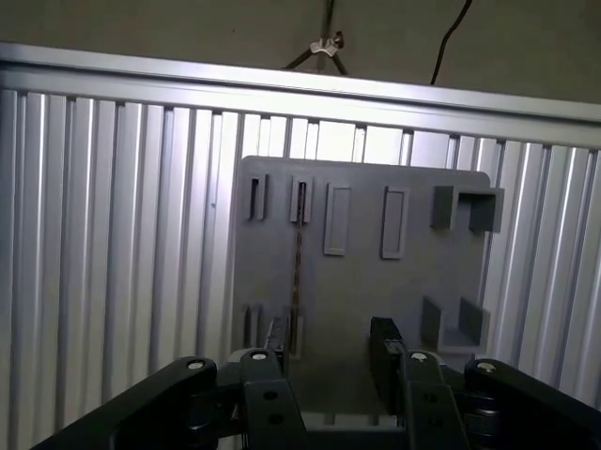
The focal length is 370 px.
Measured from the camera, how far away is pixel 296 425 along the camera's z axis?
0.078m

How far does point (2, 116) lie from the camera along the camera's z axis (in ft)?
0.984

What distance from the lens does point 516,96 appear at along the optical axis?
1.002 ft

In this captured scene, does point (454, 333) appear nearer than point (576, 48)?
Yes

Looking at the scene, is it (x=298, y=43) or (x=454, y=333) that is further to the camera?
(x=298, y=43)

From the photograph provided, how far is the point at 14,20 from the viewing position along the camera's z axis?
3.359 ft

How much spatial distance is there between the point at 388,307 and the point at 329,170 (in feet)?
0.408

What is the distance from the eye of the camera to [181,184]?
1.008ft

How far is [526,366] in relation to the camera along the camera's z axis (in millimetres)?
325

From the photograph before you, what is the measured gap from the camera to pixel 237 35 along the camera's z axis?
1022 millimetres

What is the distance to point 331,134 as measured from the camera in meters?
0.305

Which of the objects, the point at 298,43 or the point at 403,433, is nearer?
the point at 403,433

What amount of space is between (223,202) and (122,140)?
9.7 cm

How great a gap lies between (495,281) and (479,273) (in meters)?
0.021

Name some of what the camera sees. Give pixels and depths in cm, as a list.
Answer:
- grey holder tray [357, 282]: 30.9 cm

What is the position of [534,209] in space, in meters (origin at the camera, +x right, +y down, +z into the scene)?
(0.199, -0.017, 0.314)

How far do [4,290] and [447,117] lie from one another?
1.316 ft

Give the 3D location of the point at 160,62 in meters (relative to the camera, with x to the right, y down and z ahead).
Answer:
(-0.114, -0.135, 0.297)
